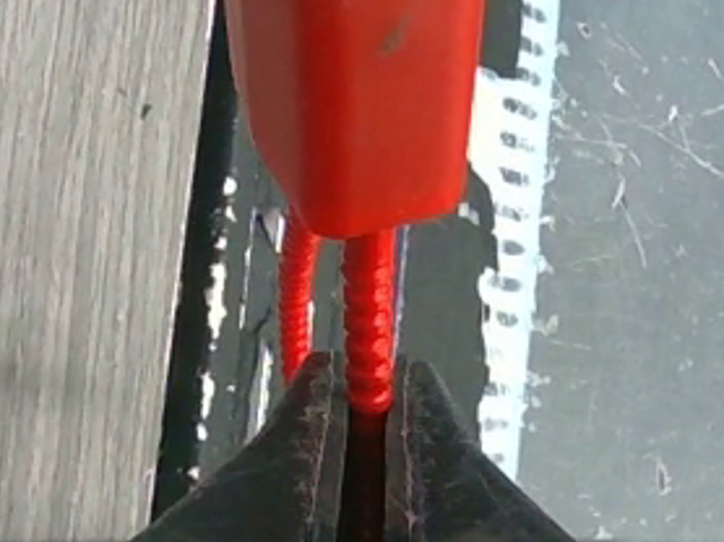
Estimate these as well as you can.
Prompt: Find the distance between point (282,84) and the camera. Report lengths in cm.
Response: 8.9 centimeters

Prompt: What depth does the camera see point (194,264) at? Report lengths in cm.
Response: 23.9 centimeters

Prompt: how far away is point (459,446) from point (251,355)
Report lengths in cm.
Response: 15.1 centimeters

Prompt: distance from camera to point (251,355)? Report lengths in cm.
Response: 25.1 centimeters

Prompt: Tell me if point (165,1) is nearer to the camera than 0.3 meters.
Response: Yes

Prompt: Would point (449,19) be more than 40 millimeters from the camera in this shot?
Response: Yes

